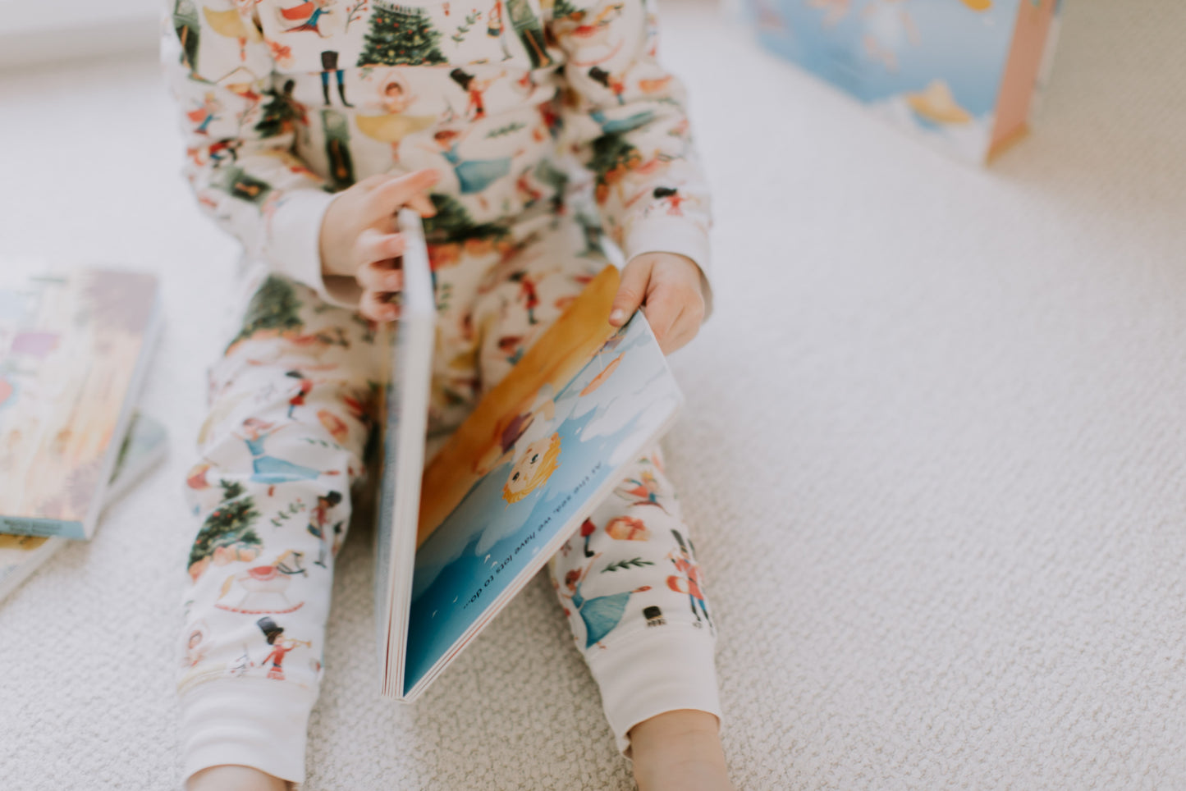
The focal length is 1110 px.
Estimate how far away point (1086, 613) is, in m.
0.637
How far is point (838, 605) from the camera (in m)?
0.651
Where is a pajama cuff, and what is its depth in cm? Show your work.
Location: (655, 676)
Edges: (602, 695), (712, 657)
Size in the image = √((712 - 602)² + (695 - 657)²) = 116 px
True size ≈ 6.0 cm
Depth = focal length · true size / size in the image = 1110 · 6.0 / 116 = 57.4 cm
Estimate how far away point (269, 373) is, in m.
0.651
